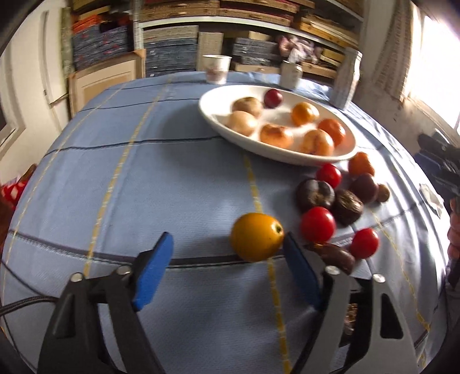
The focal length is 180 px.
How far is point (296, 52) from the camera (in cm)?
93.4
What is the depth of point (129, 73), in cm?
88.3
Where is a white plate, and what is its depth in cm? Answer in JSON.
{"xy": [214, 104], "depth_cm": 26.4}
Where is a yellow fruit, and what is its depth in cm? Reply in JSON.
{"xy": [258, 235], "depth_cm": 10.4}
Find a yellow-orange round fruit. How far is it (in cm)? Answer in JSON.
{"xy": [304, 113], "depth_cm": 25.0}
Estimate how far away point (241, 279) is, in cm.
12.0
